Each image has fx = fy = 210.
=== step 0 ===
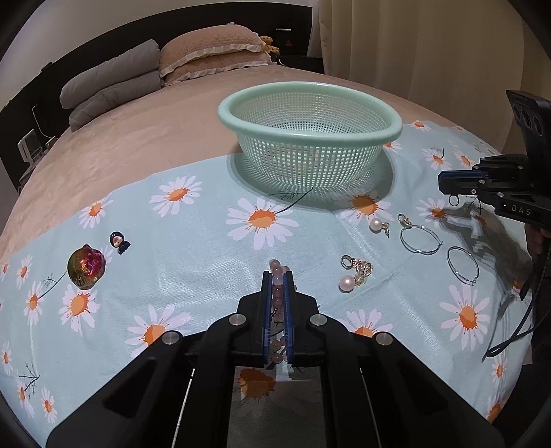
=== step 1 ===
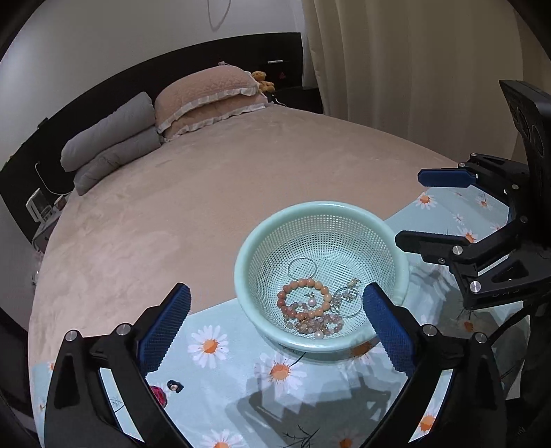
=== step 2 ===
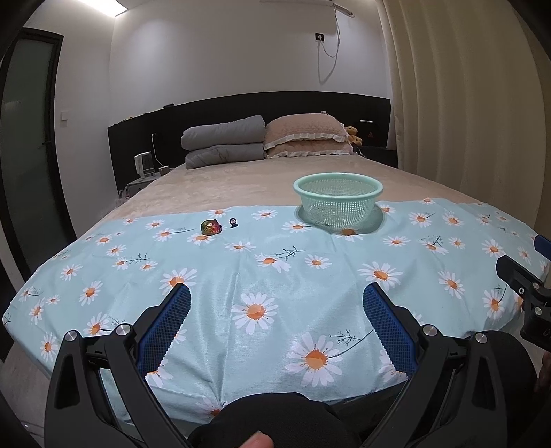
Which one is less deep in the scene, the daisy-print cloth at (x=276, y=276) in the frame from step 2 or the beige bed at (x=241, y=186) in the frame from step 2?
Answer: daisy-print cloth
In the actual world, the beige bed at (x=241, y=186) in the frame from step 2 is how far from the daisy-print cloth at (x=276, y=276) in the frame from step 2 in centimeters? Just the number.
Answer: 55.1
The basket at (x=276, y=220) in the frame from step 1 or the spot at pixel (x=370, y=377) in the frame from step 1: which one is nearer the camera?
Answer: spot at pixel (x=370, y=377) in the frame from step 1
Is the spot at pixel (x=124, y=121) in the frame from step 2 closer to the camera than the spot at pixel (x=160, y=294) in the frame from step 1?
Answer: Nope.
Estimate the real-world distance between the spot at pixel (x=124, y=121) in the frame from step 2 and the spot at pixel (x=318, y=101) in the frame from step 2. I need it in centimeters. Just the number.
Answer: 200.2
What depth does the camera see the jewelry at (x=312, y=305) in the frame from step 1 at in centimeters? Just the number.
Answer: 27.6
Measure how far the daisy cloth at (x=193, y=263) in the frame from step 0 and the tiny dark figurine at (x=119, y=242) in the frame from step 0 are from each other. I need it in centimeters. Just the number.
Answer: 8.2
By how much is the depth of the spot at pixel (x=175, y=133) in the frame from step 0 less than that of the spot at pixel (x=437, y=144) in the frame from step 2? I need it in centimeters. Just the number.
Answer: 85.8
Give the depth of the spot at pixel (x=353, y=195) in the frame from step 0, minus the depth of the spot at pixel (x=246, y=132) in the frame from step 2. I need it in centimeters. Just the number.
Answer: -124.2
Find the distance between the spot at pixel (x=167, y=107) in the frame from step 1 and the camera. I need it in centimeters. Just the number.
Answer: 99.5
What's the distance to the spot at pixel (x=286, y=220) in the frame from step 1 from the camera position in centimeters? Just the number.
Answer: 31.8
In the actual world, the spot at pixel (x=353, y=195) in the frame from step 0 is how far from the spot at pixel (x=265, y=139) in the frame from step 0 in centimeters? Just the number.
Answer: 11.0
